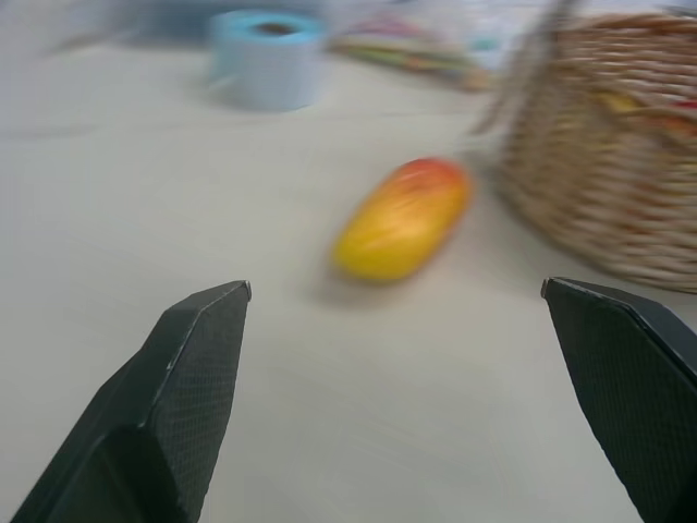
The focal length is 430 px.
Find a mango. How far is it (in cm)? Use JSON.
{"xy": [403, 218], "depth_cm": 23.9}
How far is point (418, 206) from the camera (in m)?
0.249
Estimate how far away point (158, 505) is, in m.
0.060
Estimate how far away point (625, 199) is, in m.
0.242
